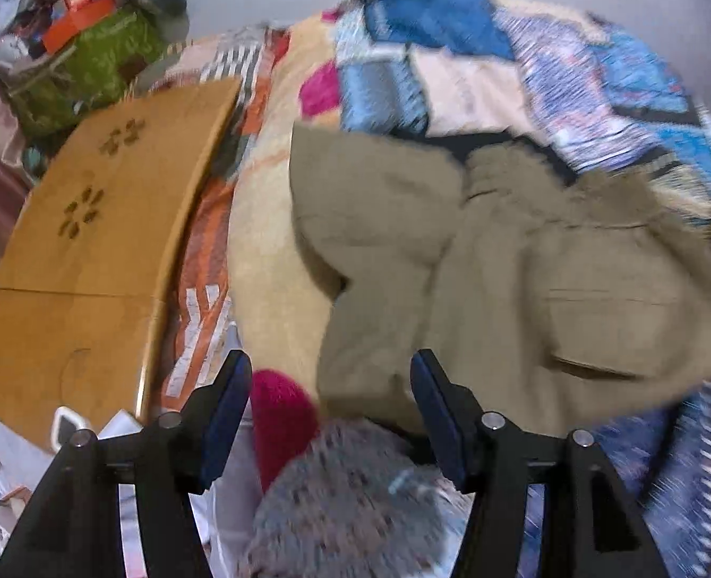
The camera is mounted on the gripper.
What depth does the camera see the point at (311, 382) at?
approx. 170mm
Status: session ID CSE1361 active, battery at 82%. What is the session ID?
CSE1361
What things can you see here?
A khaki garment, patchwork fabric, a wooden board with flower-shaped cutouts, a speckled grey cloth, a green item and black gripper fingers.
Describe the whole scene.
A khaki-coloured garment with a flap pocket lies spread over colourful patchwork fabric. A wooden board with flower-shaped cutouts sits on the left, with a green item and other clutter behind it. Black gripper fingers reach in from the bottom edge.
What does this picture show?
It shows two black grippers held over a khaki garment on a colourful patchwork cover, beside a wooden board.
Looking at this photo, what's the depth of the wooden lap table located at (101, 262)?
approx. 249mm
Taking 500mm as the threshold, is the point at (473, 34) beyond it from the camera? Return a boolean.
false
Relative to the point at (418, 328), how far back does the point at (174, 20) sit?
approx. 672mm
